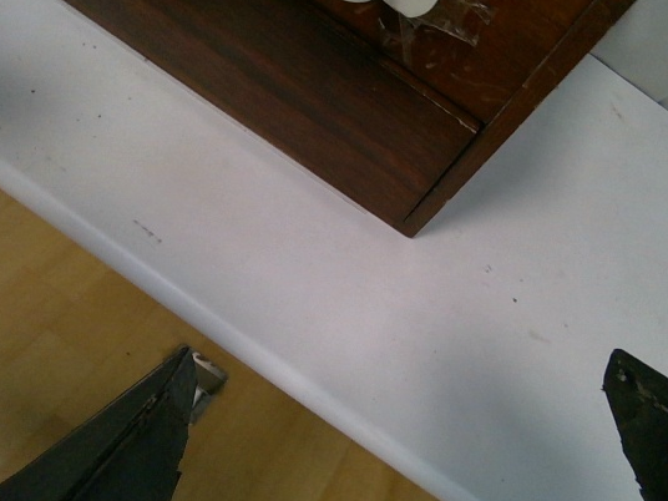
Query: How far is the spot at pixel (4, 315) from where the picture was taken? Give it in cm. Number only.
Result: 92.4
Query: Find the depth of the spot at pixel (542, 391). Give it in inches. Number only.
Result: 12.7
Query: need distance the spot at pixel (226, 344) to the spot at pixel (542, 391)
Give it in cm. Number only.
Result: 20.7
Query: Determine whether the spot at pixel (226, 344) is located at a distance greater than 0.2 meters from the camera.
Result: yep
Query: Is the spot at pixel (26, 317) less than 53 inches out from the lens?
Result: yep
